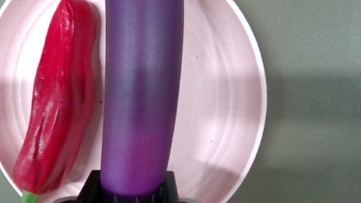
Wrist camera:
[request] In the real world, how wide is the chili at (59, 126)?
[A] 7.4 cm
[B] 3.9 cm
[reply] B
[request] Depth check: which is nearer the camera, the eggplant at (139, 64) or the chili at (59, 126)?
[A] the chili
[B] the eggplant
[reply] B
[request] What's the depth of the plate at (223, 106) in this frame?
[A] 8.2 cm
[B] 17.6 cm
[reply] B
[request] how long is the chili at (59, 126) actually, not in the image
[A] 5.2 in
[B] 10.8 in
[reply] A
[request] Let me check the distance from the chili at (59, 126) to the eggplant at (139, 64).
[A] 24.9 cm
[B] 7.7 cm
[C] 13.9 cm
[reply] B
